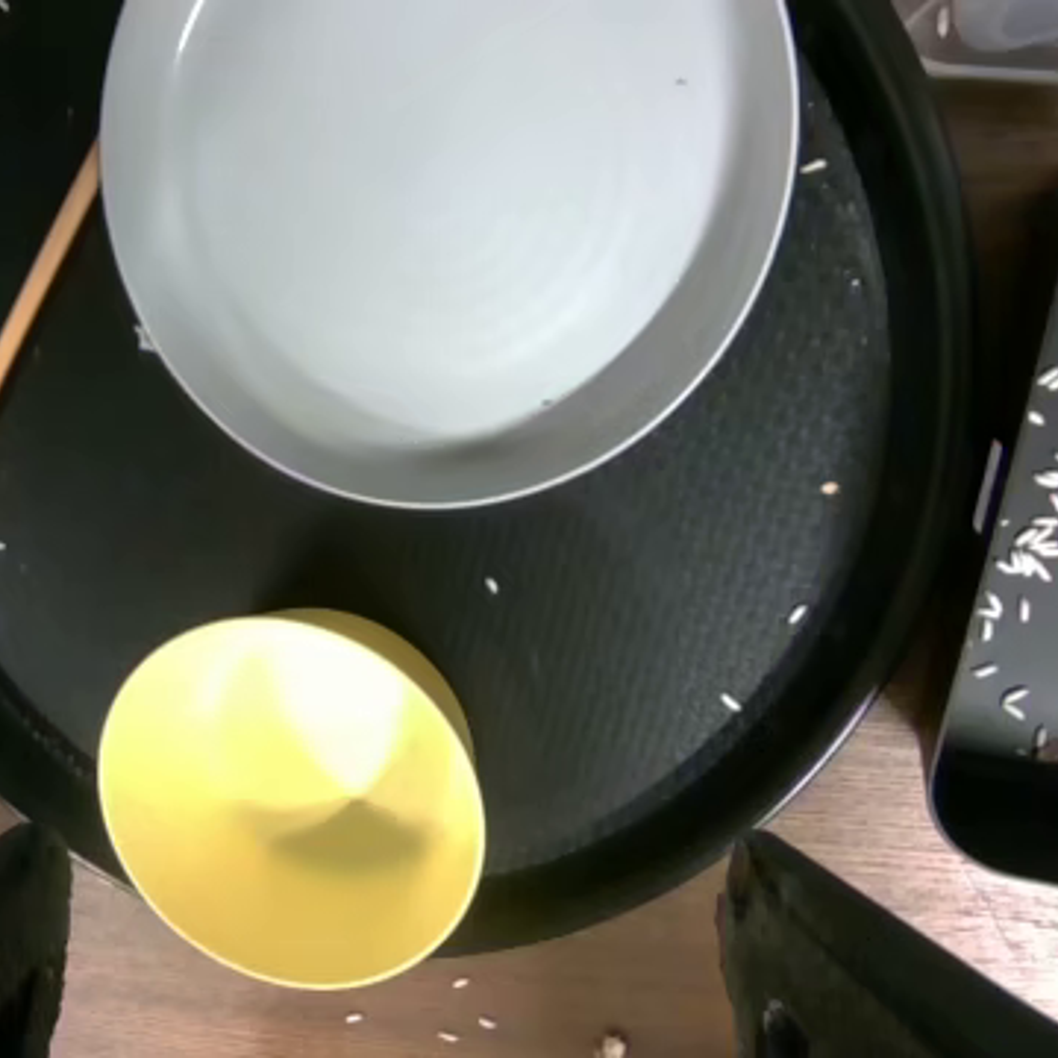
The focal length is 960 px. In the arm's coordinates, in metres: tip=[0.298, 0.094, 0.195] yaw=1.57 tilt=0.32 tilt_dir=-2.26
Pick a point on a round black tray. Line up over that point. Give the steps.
Round black tray: pixel (595, 601)
Going straight down, the gripper lands at: (559, 500)
Error right in the image ≈ 0.012 m
Error up in the image ≈ -0.031 m
Image right, in the arm's axes = (cos(yaw), sin(yaw)) = (cos(1.57), sin(1.57)) = (0.001, 1.000)
Image up, in the arm's axes = (-sin(yaw), cos(yaw)) = (-1.000, 0.001)
Move = error right * image right + error up * image up = 0.012 * (0.001, 1.000) + (-0.031) * (-1.000, 0.001) = (0.031, 0.012) m
Target = tip + move = (0.298, 0.094) + (0.031, 0.012) = (0.329, 0.106) m
Distance to move = sqrt(0.031^2 + 0.012^2) = 0.033 m
Lined up already (within 0.02 m)? 0.033 >= 0.02, so no
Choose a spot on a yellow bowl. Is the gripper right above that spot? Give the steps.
Yellow bowl: pixel (289, 789)
Going straight down, the gripper lands at: (559, 500)
Error right in the image ≈ -0.086 m
Error up in the image ≈ -0.105 m
Image right, in the arm's axes = (cos(yaw), sin(yaw)) = (cos(1.57), sin(1.57)) = (0.001, 1.000)
Image up, in the arm's axes = (-sin(yaw), cos(yaw)) = (-1.000, 0.001)
Move = error right * image right + error up * image up = -0.086 * (0.001, 1.000) + (-0.105) * (-1.000, 0.001) = (0.105, -0.086) m
Target = tip + move = (0.298, 0.094) + (0.105, -0.086) = (0.403, 0.008) m
Distance to move = sqrt(0.105^2 + (-0.086)^2) = 0.136 m
Lined up (within 0.02 m)? 0.136 >= 0.02, so no
